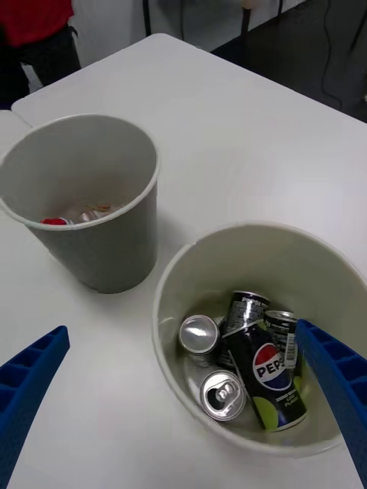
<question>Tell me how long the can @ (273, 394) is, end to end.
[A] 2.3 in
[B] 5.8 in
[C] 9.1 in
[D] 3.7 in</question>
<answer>B</answer>
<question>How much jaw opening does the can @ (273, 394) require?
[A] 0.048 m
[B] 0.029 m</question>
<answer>A</answer>
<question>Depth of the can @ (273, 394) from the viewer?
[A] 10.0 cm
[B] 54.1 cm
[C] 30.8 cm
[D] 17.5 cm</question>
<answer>C</answer>
